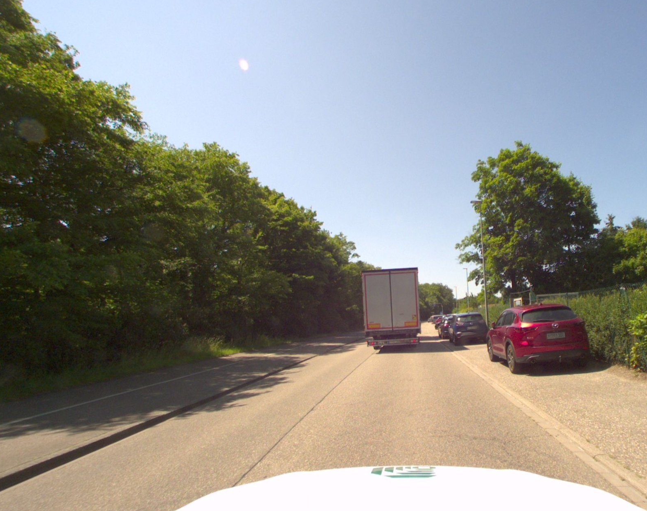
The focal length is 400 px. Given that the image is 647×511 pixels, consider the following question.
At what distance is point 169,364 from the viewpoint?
16.0m

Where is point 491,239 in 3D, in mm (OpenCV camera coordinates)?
(13552, -1423, 30664)

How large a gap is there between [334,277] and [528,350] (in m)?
35.9

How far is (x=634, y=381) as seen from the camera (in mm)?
6151

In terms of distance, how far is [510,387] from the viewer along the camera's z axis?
23.9 feet

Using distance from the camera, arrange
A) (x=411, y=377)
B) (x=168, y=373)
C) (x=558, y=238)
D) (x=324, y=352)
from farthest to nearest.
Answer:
(x=558, y=238) → (x=324, y=352) → (x=168, y=373) → (x=411, y=377)

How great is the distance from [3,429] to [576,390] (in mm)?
9789

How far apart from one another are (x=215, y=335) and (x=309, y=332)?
14366mm

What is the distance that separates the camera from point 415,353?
16.0 m

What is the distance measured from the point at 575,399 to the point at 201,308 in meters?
21.7

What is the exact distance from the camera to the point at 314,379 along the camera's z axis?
35.1 feet

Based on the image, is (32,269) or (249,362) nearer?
(32,269)

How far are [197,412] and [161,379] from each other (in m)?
5.32

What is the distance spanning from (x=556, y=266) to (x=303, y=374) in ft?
81.4

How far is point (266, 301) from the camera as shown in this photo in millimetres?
30226

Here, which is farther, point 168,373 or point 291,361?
point 291,361

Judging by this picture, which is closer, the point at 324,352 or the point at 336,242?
the point at 324,352

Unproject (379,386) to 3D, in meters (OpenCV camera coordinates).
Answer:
(1.25, 2.84, 8.39)

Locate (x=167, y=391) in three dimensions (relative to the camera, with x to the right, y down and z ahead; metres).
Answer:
(-3.84, 3.41, 10.55)

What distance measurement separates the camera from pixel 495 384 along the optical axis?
25.9 ft

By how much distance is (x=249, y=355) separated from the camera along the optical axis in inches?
800

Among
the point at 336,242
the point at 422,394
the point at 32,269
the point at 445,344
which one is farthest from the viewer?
the point at 336,242

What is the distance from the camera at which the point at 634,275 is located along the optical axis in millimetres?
24396
